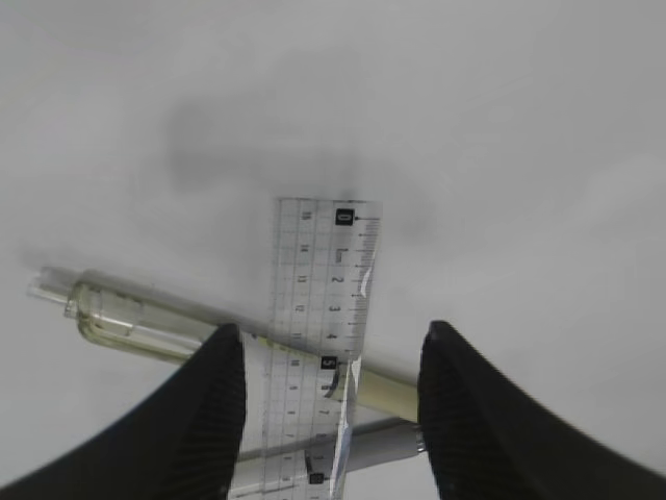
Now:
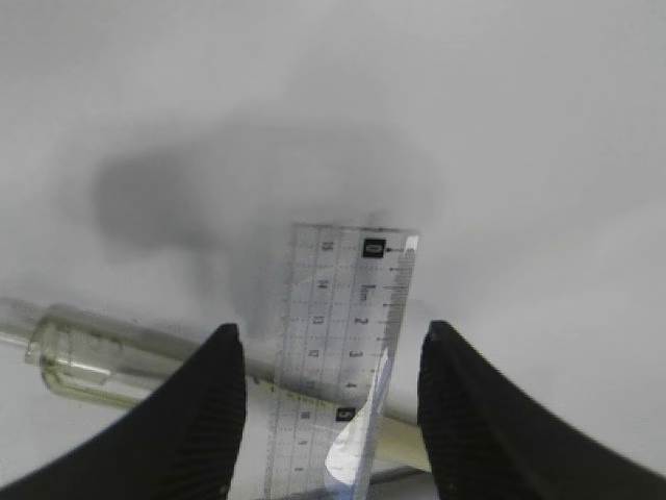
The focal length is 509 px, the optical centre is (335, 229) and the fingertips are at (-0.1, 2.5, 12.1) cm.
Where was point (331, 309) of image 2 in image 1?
[312, 270]
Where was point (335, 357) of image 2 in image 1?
[317, 311]
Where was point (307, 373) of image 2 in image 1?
[294, 325]
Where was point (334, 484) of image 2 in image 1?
[321, 427]
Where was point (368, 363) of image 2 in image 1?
[346, 316]
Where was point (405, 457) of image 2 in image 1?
[382, 404]
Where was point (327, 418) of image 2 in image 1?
[313, 366]
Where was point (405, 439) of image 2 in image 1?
[383, 389]
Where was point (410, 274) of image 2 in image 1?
[376, 239]
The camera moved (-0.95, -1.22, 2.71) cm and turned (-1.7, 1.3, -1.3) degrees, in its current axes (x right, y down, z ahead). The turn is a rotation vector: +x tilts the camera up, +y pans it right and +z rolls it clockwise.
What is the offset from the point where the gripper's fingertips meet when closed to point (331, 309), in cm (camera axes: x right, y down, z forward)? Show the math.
Same point in image 1: (312, 270)
Lens distortion: small
Corrected for the turn = (312, 270) rotated by (1.7, -1.3, 1.3) degrees = (300, 254)
Parallax in y = 254 - 309 = -55 px
Pixels from centre = 254 - 229 = 25 px
Depth = (focal length * move down - pixels from centre * move ahead) / parallax = (509 * (-1.22) - 25 * 2.71) / (-55) = (-620.98 - 67.75) / (-55) = -688.73 / (-55) = 12.5 cm
Right of the camera = (x - centre x) * depth / focal length = (331 - 335) * 12.5 / 509 = -0.1 cm
Down from the camera = (y - centre y) * depth / focal length = (309 - 229) * 12.5 / 509 = 2.0 cm
Offset = (right, down, depth) - fingertips = (-0.1, 2.0, 12.5) - (-0.1, 2.5, 12.1) = (0.0, -0.5, 0.4) cm
Between the fingers? maybe
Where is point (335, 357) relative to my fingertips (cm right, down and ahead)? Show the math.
Same point in image 1: (317, 311)
Lens distortion: small
Corrected for the turn = (317, 311) rotated by (1.7, -1.3, 1.3) degrees = (304, 295)
Parallax in y = 295 - 357 = -62 px
Pixels from centre = 295 - 229 = 66 px
Depth = (focal length * move down - pixels from centre * move ahead) / parallax = (509 * (-1.22) - 66 * 2.71) / (-62) = (-620.98 - 178.86) / (-62) = -799.84 / (-62) = 12.9 cm
Right of the camera = (x - centre x) * depth / focal length = (335 - 335) * 12.9 / 509 = 0.0 cm
Down from the camera = (y - centre y) * depth / focal length = (357 - 229) * 12.9 / 509 = 3.2 cm
Offset = (right, down, depth) - fingertips = (0.0, 3.2, 12.9) - (-0.1, 2.5, 12.1) = (0.1, 0.7, 0.8) cm
Between the fingers? yes
